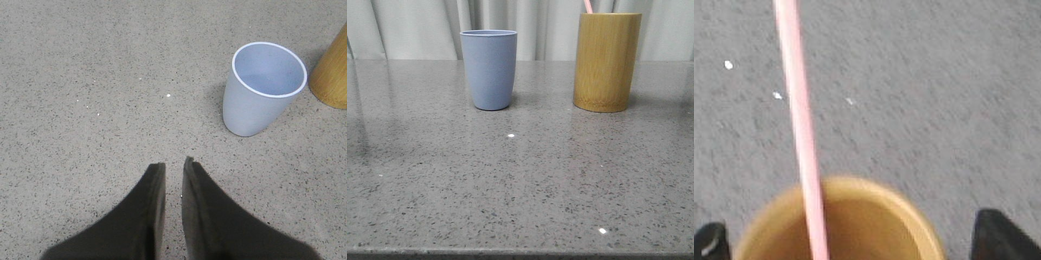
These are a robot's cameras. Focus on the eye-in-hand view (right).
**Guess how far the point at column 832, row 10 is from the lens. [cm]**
47.7 cm or so.

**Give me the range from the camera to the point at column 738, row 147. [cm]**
40.4 cm.

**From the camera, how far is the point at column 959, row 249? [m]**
Approximately 0.368 m.

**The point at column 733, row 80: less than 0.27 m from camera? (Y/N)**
N.

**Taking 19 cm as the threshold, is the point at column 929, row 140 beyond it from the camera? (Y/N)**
Y.

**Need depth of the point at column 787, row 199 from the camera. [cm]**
I'd say 24.5 cm.

